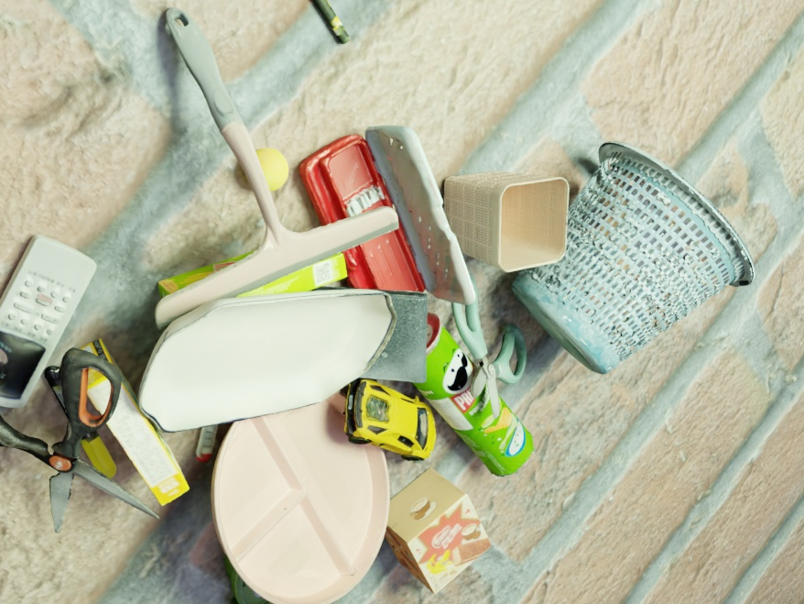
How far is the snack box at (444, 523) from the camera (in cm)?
99.9
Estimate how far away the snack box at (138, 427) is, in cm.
75.9
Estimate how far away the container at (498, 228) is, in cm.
89.5
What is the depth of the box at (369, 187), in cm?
83.9
